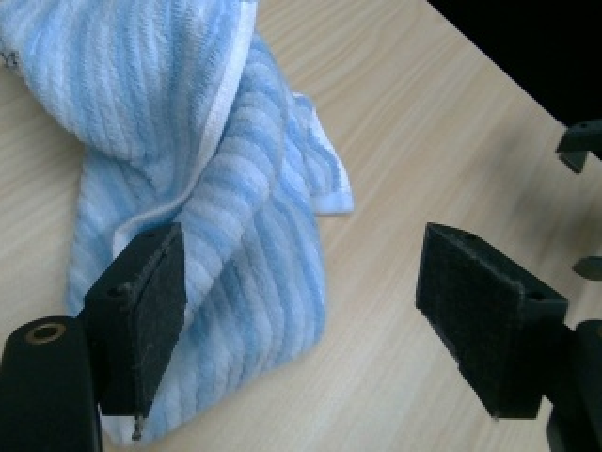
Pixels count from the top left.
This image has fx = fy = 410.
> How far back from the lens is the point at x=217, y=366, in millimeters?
152
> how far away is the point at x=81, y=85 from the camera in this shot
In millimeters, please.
148
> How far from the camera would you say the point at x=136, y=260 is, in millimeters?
77
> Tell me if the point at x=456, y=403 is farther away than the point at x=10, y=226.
Yes.
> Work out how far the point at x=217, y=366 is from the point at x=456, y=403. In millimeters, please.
138
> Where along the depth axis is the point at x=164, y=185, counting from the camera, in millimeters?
177
